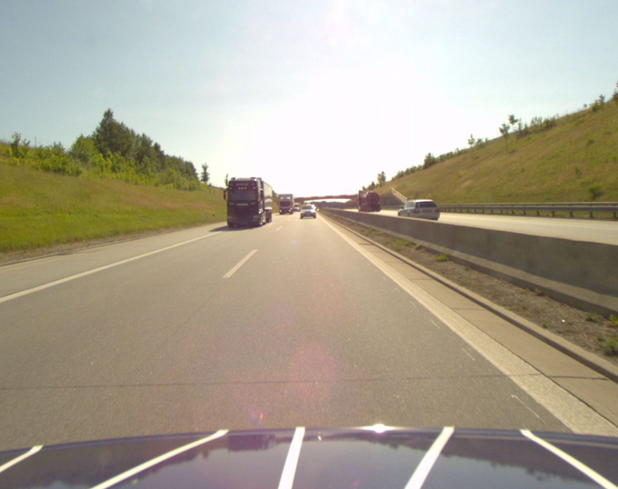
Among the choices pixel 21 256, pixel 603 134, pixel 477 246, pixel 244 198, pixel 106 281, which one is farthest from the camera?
pixel 603 134

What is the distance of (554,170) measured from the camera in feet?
141

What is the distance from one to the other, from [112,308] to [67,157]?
39608 mm

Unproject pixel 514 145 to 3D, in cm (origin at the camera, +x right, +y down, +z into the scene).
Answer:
(3654, -1790, 7803)

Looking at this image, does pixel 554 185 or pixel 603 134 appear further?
pixel 603 134

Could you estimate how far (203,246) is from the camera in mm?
18652

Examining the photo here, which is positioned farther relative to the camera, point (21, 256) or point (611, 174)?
point (611, 174)

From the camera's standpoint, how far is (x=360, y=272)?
34.7 ft

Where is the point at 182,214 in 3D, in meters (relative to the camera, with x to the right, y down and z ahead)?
(-12.87, -3.16, 43.76)

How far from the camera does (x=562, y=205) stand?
107 feet

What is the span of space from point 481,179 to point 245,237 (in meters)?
48.0

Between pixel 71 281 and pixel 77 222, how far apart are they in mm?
15824

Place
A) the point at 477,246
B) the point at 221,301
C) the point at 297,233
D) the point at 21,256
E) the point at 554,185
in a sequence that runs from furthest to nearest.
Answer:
the point at 554,185
the point at 297,233
the point at 21,256
the point at 477,246
the point at 221,301

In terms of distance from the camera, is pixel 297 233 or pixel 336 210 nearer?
pixel 297 233

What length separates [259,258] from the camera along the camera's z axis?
1378cm

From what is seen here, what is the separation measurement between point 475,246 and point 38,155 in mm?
41902

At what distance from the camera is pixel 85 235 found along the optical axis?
72.8 feet

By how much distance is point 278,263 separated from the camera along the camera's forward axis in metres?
12.5

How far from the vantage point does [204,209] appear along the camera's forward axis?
187 ft

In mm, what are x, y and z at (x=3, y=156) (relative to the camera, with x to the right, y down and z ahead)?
(-24030, -6987, 33377)

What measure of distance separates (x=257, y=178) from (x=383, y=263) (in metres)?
22.2

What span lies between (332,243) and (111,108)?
74369 mm

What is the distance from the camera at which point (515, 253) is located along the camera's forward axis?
772cm
